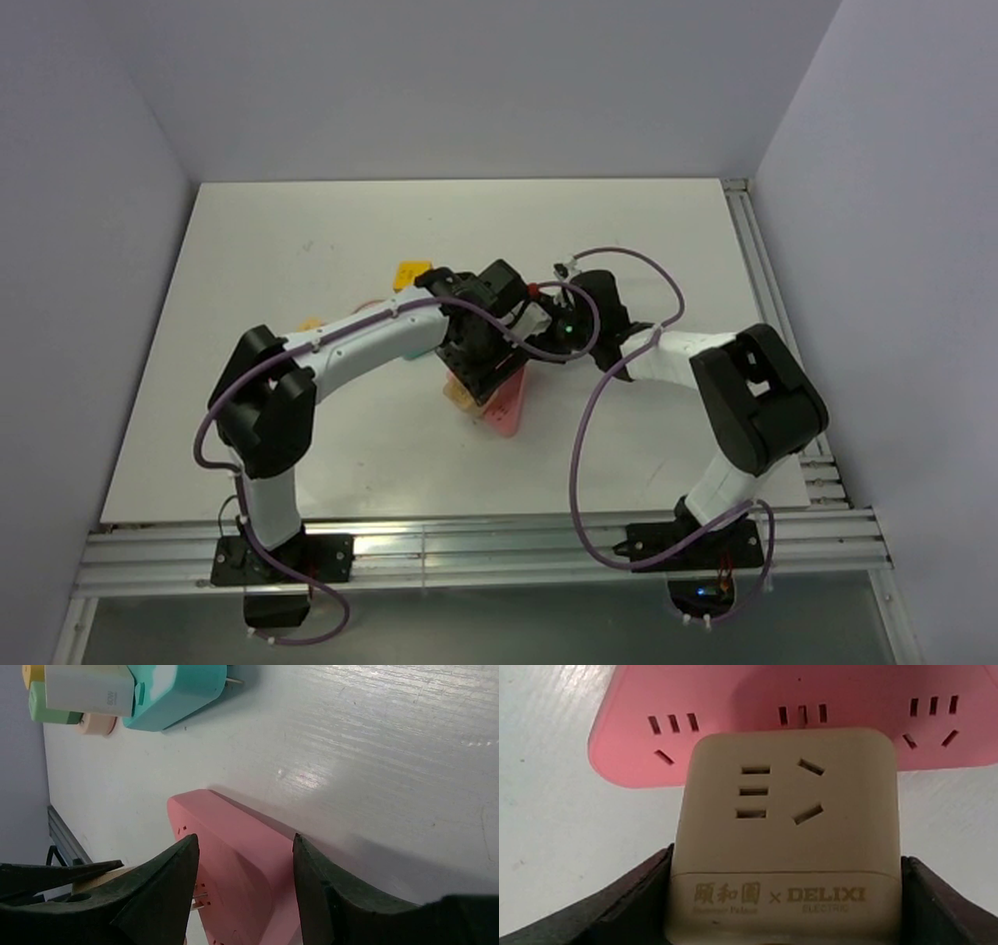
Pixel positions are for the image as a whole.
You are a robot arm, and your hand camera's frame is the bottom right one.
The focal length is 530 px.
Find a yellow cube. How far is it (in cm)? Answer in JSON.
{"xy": [789, 812], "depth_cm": 12.8}
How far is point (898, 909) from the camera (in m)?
0.120
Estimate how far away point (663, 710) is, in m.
0.163
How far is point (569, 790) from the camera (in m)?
0.225
